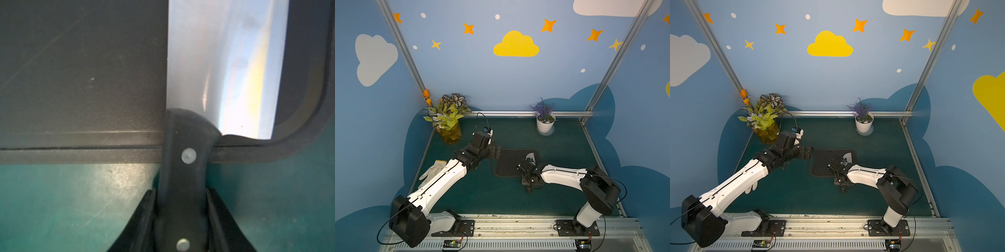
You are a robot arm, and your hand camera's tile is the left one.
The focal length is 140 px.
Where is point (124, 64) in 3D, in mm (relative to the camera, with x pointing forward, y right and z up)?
(87, -26, 35)

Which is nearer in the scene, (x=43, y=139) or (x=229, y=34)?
(x=229, y=34)

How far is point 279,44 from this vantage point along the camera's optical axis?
0.250 feet

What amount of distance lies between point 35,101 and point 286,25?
0.159 metres

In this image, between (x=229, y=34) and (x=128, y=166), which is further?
(x=128, y=166)

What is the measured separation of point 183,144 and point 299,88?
0.254ft

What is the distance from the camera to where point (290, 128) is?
83mm

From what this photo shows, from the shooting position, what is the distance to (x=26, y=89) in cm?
9.5

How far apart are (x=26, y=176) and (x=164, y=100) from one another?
0.109 meters

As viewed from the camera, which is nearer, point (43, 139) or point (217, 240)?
point (217, 240)

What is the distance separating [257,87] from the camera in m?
0.079

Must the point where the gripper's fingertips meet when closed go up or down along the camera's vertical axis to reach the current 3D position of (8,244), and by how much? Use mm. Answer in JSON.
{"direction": "down", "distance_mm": 33}

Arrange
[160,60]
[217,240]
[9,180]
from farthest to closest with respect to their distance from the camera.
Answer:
[9,180] > [160,60] > [217,240]

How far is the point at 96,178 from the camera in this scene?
0.100 meters

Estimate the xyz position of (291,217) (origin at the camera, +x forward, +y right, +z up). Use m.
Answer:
(0.091, 0.084, -0.058)

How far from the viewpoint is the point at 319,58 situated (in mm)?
77

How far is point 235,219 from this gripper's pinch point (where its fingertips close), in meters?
0.038

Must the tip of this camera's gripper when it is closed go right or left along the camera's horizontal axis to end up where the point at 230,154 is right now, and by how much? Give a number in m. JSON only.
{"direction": "right", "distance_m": 0.031}

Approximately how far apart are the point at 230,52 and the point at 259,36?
1.7cm

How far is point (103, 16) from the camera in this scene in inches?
3.33

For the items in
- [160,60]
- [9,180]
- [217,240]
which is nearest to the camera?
[217,240]

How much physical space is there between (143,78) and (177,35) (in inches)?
1.21

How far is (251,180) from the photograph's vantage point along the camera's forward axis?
0.090 metres

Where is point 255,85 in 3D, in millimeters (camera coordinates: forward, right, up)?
(78, 51, 21)

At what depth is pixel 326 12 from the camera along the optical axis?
0.240 feet

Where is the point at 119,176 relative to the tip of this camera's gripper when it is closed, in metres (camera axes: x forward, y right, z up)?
(0.004, -0.043, 0.017)
